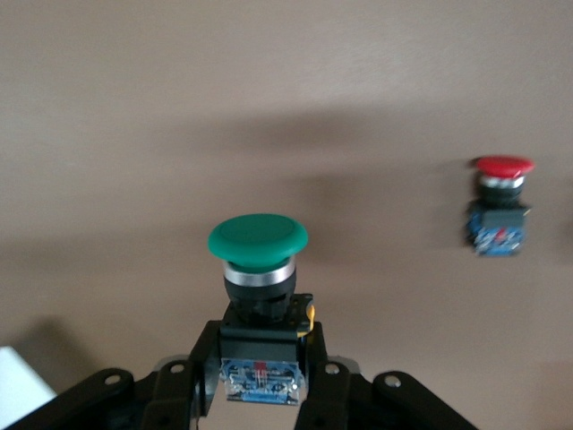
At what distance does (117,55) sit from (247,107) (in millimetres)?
119

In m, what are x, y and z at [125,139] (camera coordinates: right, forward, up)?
(-0.148, 0.313, 0.070)

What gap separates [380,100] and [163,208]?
0.719 ft

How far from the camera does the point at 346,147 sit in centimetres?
29.4

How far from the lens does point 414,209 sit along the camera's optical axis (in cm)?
30.5

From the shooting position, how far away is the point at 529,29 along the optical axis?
9.97 inches

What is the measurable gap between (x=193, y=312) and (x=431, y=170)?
27.2 cm

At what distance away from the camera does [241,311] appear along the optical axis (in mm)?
137

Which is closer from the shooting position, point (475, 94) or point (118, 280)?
point (475, 94)

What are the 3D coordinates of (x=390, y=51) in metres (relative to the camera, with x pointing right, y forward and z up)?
(0.079, 0.268, 0.128)

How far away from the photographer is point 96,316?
382mm

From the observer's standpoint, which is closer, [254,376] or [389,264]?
[254,376]

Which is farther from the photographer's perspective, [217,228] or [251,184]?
[251,184]

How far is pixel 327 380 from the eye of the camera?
0.11 meters

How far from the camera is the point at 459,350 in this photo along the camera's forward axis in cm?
34.6

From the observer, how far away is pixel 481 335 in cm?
33.8

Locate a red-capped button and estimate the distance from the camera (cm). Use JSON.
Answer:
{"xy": [501, 202], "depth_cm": 27.0}
